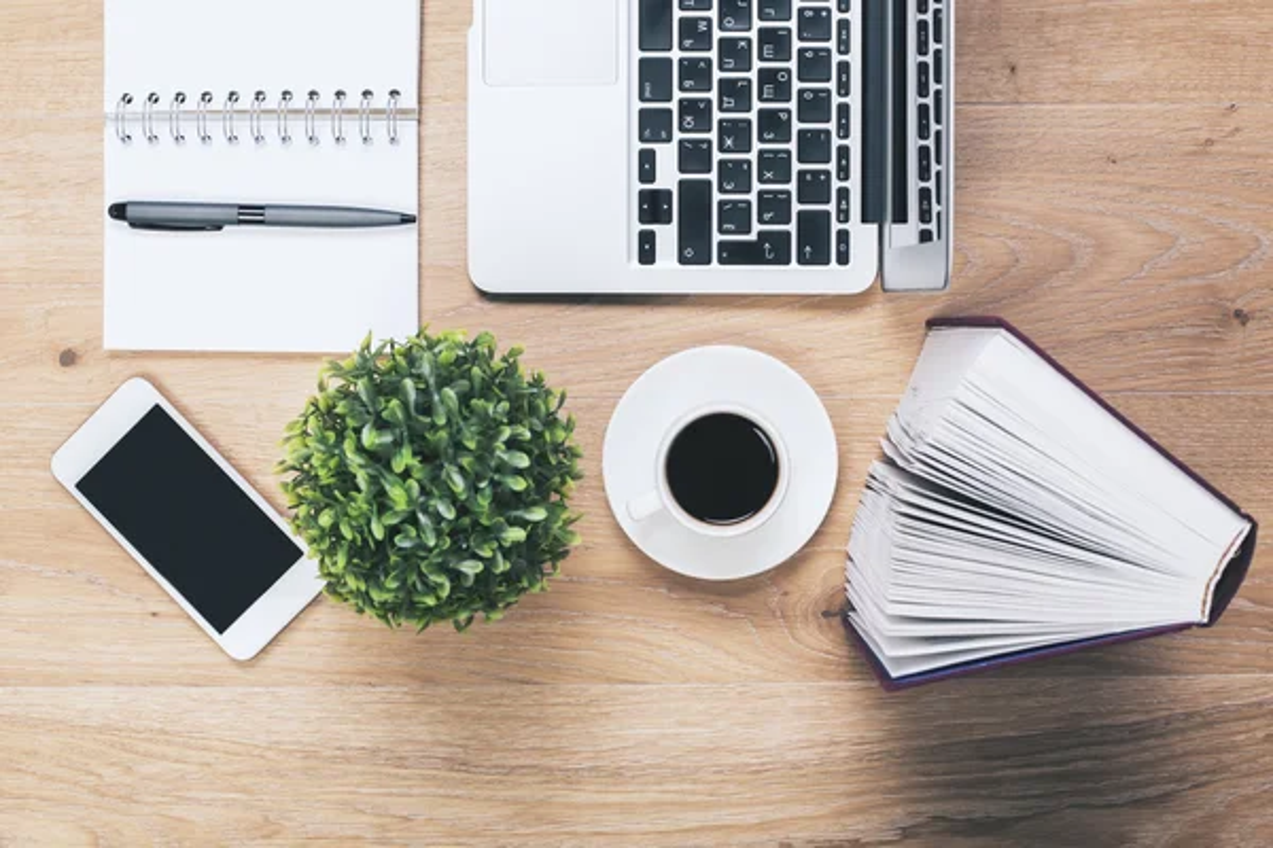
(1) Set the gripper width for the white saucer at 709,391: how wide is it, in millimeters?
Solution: 109 millimeters
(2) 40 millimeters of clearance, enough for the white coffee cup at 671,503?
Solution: No
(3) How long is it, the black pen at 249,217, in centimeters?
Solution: 14.4 centimeters
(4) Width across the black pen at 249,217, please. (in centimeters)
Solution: 1.0 centimeters
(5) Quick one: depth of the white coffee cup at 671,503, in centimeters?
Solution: 66.7 centimeters
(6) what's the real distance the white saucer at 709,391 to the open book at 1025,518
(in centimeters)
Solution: 15.6 centimeters
